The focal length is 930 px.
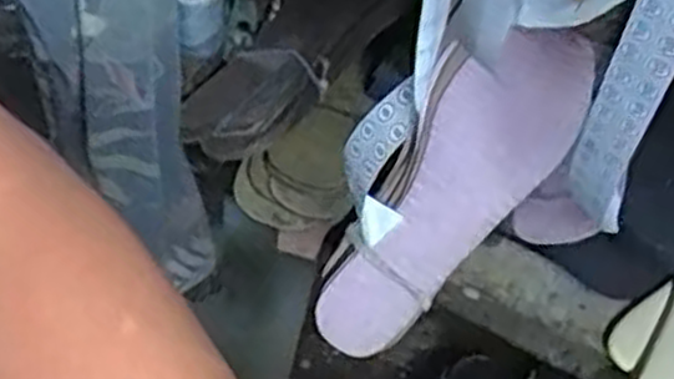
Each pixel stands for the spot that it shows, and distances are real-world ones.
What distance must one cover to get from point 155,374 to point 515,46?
338mm

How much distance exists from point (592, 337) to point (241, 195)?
23.1cm

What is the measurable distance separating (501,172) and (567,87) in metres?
0.061

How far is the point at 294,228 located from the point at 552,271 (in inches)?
6.53

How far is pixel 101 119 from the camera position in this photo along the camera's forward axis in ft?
1.650

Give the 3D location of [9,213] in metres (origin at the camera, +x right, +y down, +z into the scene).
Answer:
(-0.107, 0.008, 0.297)

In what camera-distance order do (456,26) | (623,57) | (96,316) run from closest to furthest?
(96,316) < (623,57) < (456,26)

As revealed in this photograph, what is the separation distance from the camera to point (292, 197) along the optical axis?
55.9cm

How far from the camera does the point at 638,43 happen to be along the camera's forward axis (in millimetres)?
382

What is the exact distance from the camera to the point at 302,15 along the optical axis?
0.605 metres

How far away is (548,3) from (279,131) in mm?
210

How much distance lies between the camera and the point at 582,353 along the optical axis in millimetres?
583

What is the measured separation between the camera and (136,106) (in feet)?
1.633

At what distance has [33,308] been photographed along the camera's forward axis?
293 mm

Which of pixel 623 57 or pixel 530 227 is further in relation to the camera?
pixel 530 227

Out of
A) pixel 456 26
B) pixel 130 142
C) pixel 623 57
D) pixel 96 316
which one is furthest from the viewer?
pixel 130 142

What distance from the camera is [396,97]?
420mm

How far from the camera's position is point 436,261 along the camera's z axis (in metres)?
0.571

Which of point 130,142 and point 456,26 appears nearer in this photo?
point 456,26

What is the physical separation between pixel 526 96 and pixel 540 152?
1.32 inches

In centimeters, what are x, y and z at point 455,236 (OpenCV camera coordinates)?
(7.0, 2.8, 56.6)

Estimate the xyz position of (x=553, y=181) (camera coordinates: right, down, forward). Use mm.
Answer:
(125, -5, 553)
